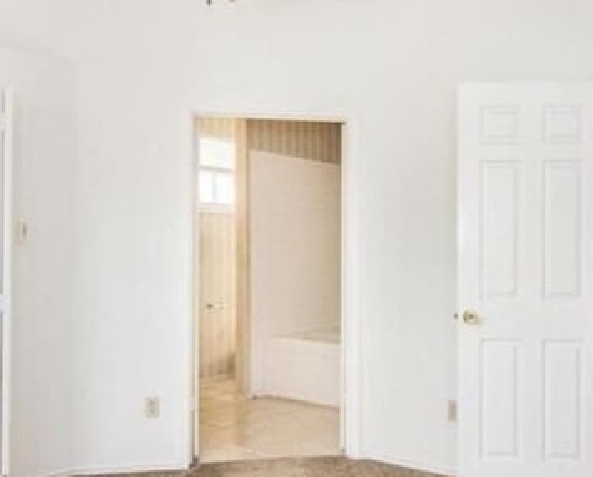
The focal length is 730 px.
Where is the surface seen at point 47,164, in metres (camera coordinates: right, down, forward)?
(-1.29, -0.39, 3.95)

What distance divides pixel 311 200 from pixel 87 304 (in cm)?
286

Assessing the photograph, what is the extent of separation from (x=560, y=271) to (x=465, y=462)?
1.02m

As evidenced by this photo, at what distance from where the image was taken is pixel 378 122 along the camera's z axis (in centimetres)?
414

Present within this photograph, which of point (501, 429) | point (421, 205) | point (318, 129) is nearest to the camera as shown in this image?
point (501, 429)

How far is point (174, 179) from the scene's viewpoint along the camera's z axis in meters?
4.14

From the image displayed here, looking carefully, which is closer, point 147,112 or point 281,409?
point 147,112

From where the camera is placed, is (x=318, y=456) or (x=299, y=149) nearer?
(x=318, y=456)

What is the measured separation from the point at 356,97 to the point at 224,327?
328 cm

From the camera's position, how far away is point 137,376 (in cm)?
411

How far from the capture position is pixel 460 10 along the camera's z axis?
12.7 ft

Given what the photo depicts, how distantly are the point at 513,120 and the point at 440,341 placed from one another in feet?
4.18

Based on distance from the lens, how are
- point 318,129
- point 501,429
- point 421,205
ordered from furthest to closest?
point 318,129
point 421,205
point 501,429

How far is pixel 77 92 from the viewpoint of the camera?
13.3ft

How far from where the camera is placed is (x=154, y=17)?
4166 millimetres

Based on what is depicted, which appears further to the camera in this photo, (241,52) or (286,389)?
(286,389)

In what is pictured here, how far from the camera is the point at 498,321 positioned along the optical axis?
3.37 meters

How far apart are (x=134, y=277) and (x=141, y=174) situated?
0.57m

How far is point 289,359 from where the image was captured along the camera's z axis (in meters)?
5.92

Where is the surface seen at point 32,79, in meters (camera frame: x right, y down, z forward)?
(-1.34, -0.82, 3.89)

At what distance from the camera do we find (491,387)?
338 cm

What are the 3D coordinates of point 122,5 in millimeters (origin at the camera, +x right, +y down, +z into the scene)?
(-951, -1288, 4141)

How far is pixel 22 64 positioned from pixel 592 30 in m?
2.85
